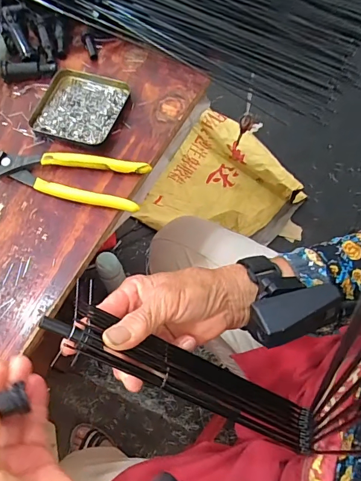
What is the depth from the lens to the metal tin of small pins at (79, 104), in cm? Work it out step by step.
Edges: (42, 98), (119, 118)
Physical span across the view ≈ 9.1 cm
Span in pixels = √((119 - 42)² + (118 - 98)²) = 80 px
Focal length ≈ 390 px
Distance = focal length × physical span / span in pixels = 390 × 9.1 / 80 = 44.4 cm
